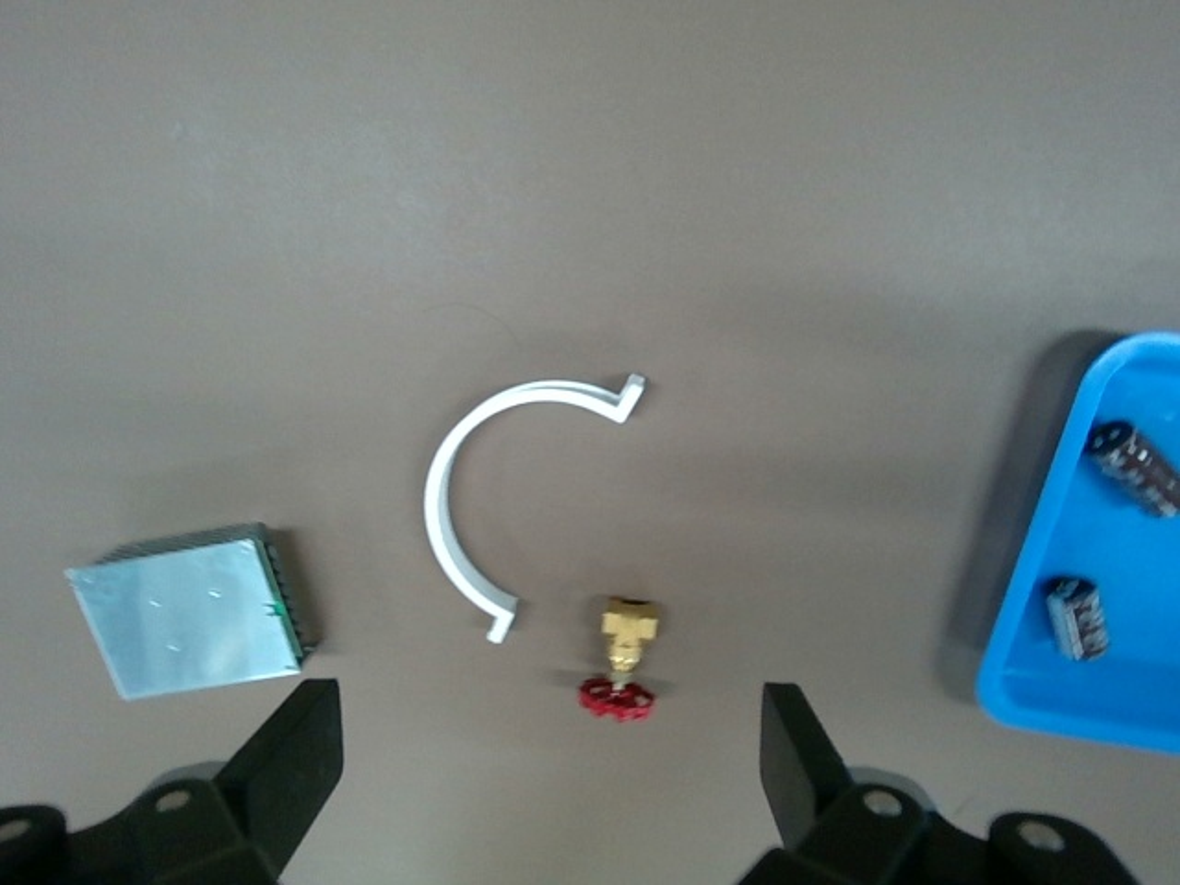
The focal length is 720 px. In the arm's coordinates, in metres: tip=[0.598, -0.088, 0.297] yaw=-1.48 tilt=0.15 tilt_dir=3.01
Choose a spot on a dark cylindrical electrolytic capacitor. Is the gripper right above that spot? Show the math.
Dark cylindrical electrolytic capacitor: pixel (1120, 450)
Going straight down, the gripper lands at: (595, 435)
Gap right in the picture ≈ 0.309 m
Gap up in the picture ≈ -0.005 m
Picture right, in the arm's axes = (cos(yaw), sin(yaw)) = (cos(-1.48), sin(-1.48)) = (0.091, -0.996)
Picture up, in the arm's axes = (-sin(yaw), cos(yaw)) = (0.996, 0.091)
Move = gap right * picture right + gap up * picture up = 0.309 * (0.091, -0.996) + (-0.005) * (0.996, 0.091) = (0.023, -0.308) m
Target = tip + move = (0.598, -0.088) + (0.023, -0.308) = (0.621, -0.396) m
Distance to move = sqrt(0.023^2 + (-0.308)^2) = 0.309 m
Lined up (within 0.02 m)? 0.309 >= 0.02, so no
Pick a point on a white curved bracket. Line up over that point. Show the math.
White curved bracket: pixel (579, 395)
Going straight down, the gripper lands at: (595, 435)
Gap right in the picture ≈ -0.008 m
Gap up in the picture ≈ 0.030 m
Picture right, in the arm's axes = (cos(yaw), sin(yaw)) = (cos(-1.48), sin(-1.48)) = (0.091, -0.996)
Picture up, in the arm's axes = (-sin(yaw), cos(yaw)) = (0.996, 0.091)
Move = gap right * picture right + gap up * picture up = -0.008 * (0.091, -0.996) + 0.030 * (0.996, 0.091) = (0.029, 0.011) m
Target = tip + move = (0.598, -0.088) + (0.029, 0.011) = (0.627, -0.077) m
Distance to move = sqrt(0.029^2 + 0.011^2) = 0.031 m
Lined up before moving (within 0.02 m)? 0.031 >= 0.02, so no
